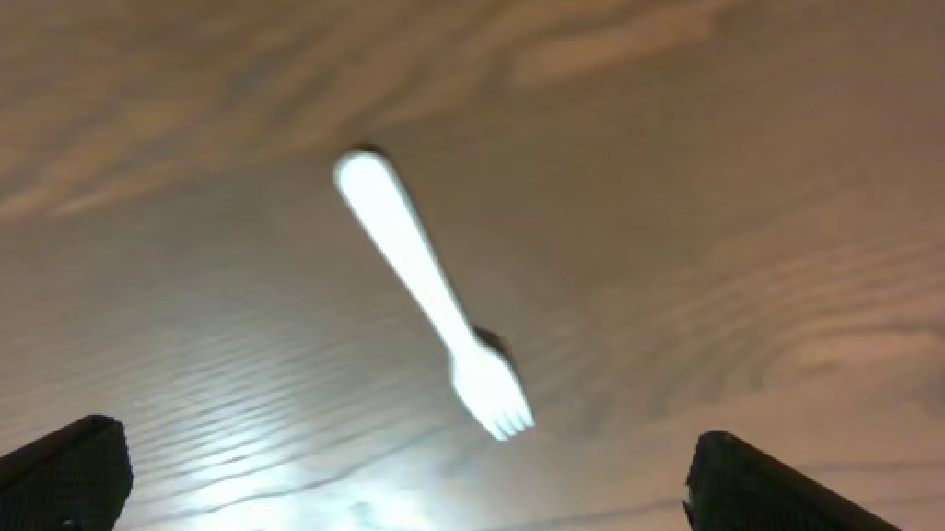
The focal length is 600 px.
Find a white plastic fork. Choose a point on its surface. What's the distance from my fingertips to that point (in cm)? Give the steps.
Where the fingertips would meet: pixel (402, 471), depth ≈ 9.5 cm
White plastic fork: pixel (369, 187), depth ≈ 27.8 cm
Forward = object depth − fingertip depth = 27.8 − 9.5 = 18.3 cm
Right of the fingertips ≈ -1.6 cm
Down from the fingertips ≈ -6.5 cm
Straight-line distance = √(forward² + right² + down²) = √(18.3² + (-1.6)² + (-6.5)²) = 19.5 cm
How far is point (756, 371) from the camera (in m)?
0.302
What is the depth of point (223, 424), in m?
0.299
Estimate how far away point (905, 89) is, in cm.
28.1
